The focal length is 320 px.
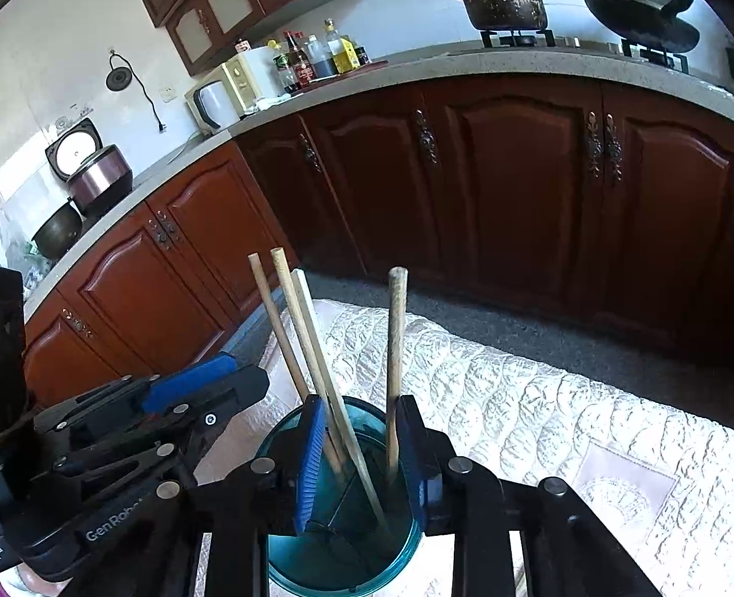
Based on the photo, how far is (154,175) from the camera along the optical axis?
84.8 centimetres

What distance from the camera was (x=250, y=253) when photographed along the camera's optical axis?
125.3 cm

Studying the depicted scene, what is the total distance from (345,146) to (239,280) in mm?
706

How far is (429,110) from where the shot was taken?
646mm

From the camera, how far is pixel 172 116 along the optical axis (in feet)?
4.041

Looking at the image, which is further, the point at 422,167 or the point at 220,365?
the point at 422,167

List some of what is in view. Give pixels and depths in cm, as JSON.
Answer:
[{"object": "darker chopstick", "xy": [395, 351], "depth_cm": 12.6}]

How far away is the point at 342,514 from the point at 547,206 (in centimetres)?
75.0

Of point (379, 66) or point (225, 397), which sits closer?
point (225, 397)

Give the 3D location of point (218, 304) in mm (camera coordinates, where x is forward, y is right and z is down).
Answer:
(1184, -593, 16)

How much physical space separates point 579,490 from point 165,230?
4.015ft

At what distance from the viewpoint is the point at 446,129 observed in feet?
2.178

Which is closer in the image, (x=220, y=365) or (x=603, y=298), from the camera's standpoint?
(x=220, y=365)

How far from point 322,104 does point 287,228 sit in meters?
0.636

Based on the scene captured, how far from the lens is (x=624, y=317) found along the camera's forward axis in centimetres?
68.2

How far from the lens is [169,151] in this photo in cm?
128.1

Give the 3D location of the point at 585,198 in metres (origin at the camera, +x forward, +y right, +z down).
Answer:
(0.570, 0.493, -0.237)

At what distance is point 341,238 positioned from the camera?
1.183 meters
